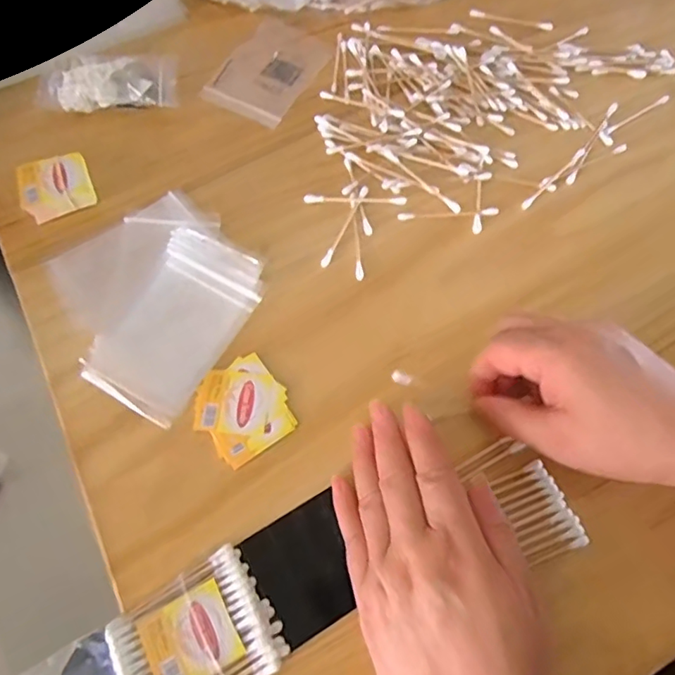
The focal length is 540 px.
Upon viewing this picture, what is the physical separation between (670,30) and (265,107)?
0.410 meters

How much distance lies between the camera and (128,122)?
1.386 feet

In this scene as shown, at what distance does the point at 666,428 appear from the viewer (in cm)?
25.3

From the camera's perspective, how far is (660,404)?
0.845 ft

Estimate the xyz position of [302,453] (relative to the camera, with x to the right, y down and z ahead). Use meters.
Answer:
(-0.021, 0.069, 0.324)

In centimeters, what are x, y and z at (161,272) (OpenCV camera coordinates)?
(-11.9, -4.4, 36.8)

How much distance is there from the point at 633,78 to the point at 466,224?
0.215 metres

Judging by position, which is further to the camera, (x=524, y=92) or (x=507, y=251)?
(x=524, y=92)

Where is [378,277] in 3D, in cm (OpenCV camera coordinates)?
(2.9, -4.1, 37.5)

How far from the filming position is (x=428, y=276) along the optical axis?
378 millimetres

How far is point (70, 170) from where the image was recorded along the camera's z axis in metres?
0.390

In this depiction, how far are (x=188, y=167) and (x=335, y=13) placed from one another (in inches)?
8.32

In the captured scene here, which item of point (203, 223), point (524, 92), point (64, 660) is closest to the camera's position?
point (64, 660)

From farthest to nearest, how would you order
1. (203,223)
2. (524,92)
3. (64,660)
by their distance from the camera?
(524,92), (203,223), (64,660)

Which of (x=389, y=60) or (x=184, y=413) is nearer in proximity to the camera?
(x=184, y=413)

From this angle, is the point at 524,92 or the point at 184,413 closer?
the point at 184,413

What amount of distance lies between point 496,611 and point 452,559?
28 millimetres

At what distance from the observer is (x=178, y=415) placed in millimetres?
329

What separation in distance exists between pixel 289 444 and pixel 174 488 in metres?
0.070

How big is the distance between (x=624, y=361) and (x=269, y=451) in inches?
7.80

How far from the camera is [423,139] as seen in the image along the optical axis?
1.376 feet

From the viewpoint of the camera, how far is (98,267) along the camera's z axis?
0.370m

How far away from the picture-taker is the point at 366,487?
0.294m
